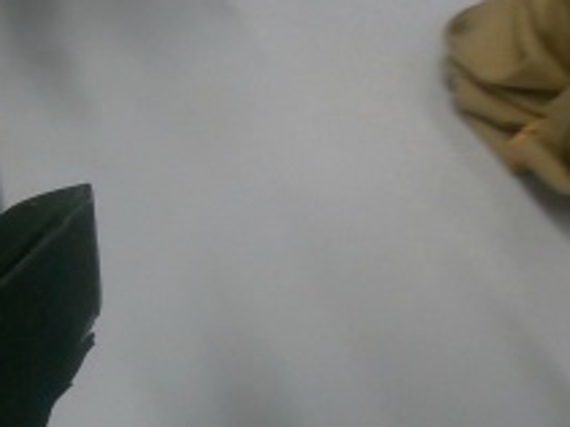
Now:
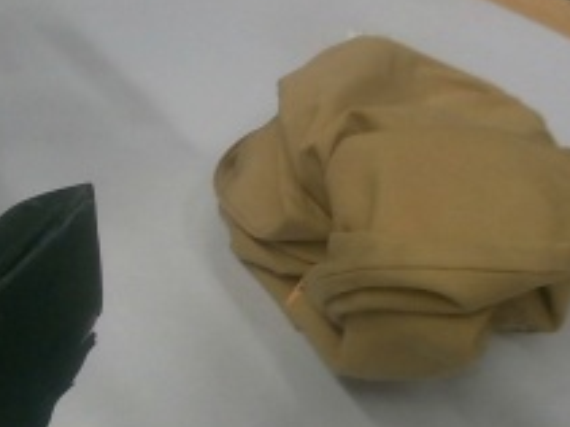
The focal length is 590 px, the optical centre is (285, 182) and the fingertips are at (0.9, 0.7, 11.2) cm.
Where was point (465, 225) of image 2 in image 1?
out of view
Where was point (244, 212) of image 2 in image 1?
[476, 62]
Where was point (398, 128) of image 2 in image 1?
out of view
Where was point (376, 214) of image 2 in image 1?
out of view
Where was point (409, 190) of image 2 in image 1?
out of view
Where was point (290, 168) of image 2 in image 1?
[532, 21]
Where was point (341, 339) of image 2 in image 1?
out of view
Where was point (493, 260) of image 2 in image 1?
out of view
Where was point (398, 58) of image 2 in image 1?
out of view
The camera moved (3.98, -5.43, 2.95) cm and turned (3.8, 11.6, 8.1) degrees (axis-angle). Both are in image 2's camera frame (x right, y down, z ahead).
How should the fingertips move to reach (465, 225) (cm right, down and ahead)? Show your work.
Same point in image 1: out of view, so can't triangulate
Depth by eye: about 16.3 cm
Right of the camera = (x - centre x) * depth / focal length = (465 - 285) * 16.3 / 590 = 5.0 cm
Down from the camera = (y - centre y) * depth / focal length = (225 - 182) * 16.3 / 590 = 1.2 cm
From the fingertips = (right, down, depth) - fingertips = (5.0, 1.2, 16.3) - (0.9, 0.7, 11.2) = (4.1, 0.5, 5.1) cm
Is that point where the fingertips would close? no
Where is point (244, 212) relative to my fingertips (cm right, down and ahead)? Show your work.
Same point in image 1: (476, 62)
Lens distortion: small
Without the rotation = (476, 62) rotated by (-3.8, -11.6, -8.1) degrees = (335, 90)
Disparity in y = 90 - 212 = -122 px
Pixels from centre = 90 - 182 = -92 px
Depth = (focal length * move down - pixels from centre * move ahead) / disparity = (590 * (-5.43) - (-92) * 2.95) / (-122) = (-3203.7 - (-271.4)) / (-122) = -2932.3 / (-122) = 24.0 cm
Right of the camera = (x - centre x) * depth / focal length = (244 - 285) * 24.0 / 590 = -1.7 cm
Down from the camera = (y - centre y) * depth / focal length = (212 - 182) * 24.0 / 590 = 1.2 cm
From the fingertips = (right, down, depth) - fingertips = (-1.7, 1.2, 24.0) - (0.9, 0.7, 11.2) = (-2.6, 0.5, 12.8) cm
Is that point where the fingertips would close? no
